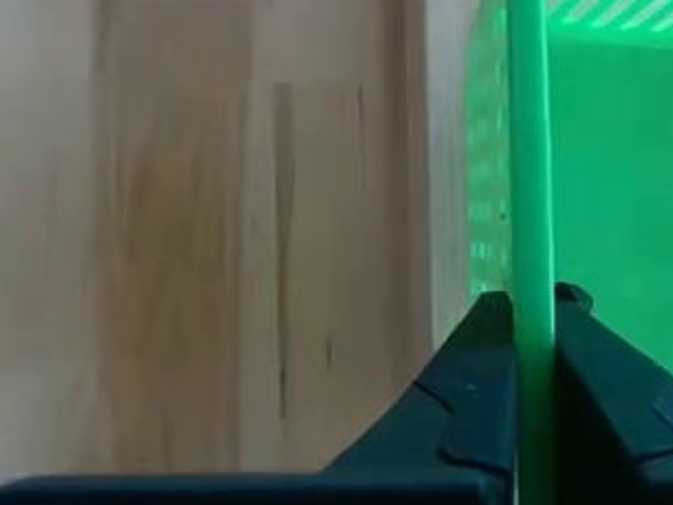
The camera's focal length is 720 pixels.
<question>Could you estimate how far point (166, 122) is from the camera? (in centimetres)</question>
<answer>I'd estimate 18.9 centimeters.</answer>
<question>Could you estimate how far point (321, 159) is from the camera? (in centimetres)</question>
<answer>I'd estimate 20.2 centimeters.</answer>
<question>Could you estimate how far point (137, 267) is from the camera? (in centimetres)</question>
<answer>I'd estimate 19.0 centimeters.</answer>
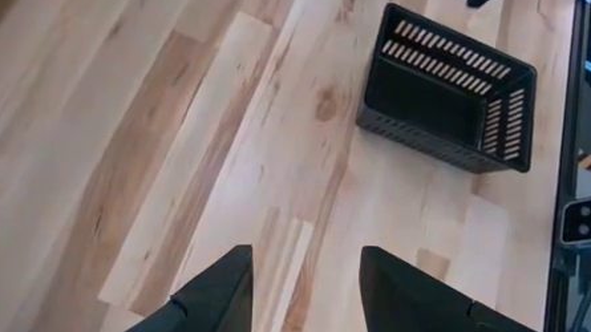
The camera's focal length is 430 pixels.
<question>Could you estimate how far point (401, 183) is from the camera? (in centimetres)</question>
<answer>I'd estimate 39.2 centimeters.</answer>
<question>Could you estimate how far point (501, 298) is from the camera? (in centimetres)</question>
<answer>I'd estimate 38.1 centimeters.</answer>
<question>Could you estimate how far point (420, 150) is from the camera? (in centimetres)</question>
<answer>I'd estimate 40.4 centimeters.</answer>
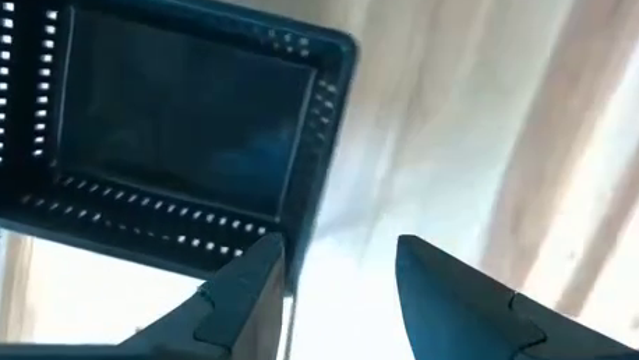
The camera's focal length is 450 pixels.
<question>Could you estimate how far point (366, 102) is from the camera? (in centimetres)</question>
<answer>I'd estimate 28.1 centimeters.</answer>
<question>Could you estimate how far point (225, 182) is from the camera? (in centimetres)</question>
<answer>I'd estimate 26.6 centimeters.</answer>
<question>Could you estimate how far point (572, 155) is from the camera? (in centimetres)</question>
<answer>I'd estimate 28.4 centimeters.</answer>
